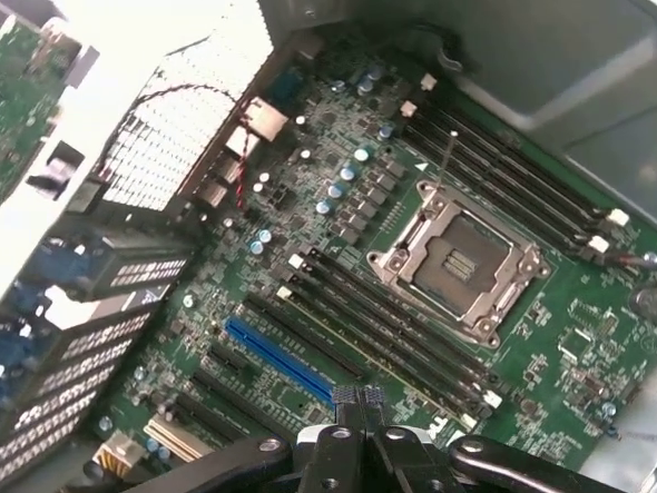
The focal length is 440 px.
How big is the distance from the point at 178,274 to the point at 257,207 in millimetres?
67

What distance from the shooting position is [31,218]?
0.140 m

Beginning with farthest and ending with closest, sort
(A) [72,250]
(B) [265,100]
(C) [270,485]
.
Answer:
(B) [265,100]
(A) [72,250]
(C) [270,485]

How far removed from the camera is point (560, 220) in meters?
0.279

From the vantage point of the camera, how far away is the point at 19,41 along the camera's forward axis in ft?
0.768

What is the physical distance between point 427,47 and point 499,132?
7.2 centimetres

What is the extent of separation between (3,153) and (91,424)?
0.184 metres

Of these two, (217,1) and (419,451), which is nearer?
(419,451)

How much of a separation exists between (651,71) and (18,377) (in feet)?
0.955

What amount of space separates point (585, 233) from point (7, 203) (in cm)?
30.1

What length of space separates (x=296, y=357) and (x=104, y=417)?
0.448 feet

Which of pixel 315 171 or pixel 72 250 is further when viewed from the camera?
pixel 315 171

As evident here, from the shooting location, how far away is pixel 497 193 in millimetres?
282

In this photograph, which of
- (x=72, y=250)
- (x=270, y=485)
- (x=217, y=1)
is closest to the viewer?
(x=270, y=485)

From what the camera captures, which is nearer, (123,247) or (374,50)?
(123,247)

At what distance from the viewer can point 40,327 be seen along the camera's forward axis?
18.1 cm

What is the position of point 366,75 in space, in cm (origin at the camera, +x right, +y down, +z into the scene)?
(2.5, -11.1, 28.3)

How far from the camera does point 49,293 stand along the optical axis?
181 mm

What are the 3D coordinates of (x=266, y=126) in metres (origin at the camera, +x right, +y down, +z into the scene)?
(-0.036, -0.071, 0.258)

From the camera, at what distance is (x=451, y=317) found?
28.3cm

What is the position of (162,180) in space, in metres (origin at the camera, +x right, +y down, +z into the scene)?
(-0.086, -0.034, 0.228)

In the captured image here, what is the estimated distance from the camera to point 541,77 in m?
0.229

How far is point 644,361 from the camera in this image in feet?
0.928
